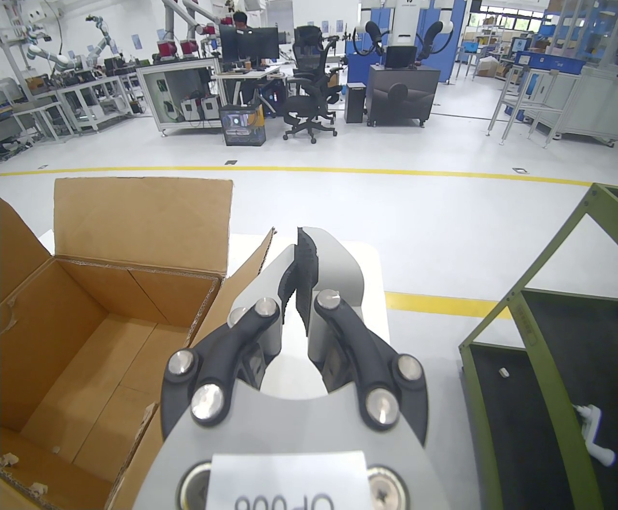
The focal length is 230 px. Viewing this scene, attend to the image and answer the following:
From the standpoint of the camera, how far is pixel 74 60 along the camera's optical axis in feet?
11.12

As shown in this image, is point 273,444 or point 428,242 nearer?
point 273,444

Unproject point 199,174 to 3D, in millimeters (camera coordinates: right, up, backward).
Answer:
(-1000, 700, -2250)

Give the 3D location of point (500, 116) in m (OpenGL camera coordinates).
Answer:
(2.882, 1.877, -3.113)

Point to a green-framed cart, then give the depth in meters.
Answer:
[529, 329], 0.524 meters

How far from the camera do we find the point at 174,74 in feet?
9.44

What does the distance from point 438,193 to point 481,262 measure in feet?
2.44

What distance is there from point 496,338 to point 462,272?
389 mm

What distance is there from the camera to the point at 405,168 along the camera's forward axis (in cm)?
217.7

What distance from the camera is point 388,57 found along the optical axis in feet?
8.71

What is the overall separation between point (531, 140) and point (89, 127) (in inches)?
252.33

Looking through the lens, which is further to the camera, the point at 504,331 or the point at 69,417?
the point at 504,331

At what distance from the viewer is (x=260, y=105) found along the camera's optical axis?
259.0cm

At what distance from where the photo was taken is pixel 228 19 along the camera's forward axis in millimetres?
2846

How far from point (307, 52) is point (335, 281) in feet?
11.81

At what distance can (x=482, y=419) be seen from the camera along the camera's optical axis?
2.158 feet

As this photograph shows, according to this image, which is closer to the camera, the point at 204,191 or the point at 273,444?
the point at 273,444

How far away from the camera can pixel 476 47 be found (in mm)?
4549
